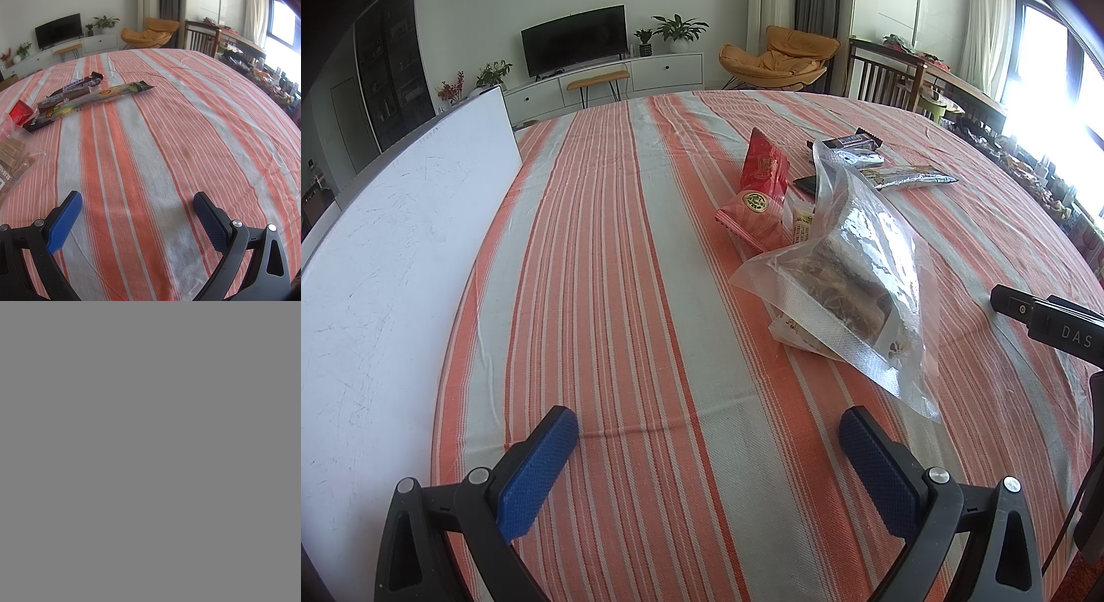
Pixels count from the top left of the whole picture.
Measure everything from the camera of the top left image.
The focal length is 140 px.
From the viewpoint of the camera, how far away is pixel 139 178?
0.13m

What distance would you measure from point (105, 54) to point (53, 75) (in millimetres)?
195

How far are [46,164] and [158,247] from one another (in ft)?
0.46

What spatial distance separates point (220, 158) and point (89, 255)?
158mm

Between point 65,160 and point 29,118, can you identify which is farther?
point 29,118

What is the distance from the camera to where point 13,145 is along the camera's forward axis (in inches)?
4.22

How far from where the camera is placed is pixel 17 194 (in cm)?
9.8

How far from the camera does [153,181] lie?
0.12 m

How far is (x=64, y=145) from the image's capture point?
14.3 cm

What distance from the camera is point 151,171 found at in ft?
0.43

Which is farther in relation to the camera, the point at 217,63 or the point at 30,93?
the point at 217,63

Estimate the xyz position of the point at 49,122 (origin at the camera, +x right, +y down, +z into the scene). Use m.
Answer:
(-0.139, -0.041, 0.160)

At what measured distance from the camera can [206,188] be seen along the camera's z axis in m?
0.12

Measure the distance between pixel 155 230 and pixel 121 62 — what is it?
375 millimetres

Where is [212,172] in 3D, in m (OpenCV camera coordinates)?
(0.064, 0.022, 0.135)

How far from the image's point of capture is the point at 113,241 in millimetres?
90

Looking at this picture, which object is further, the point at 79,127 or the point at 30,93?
the point at 30,93
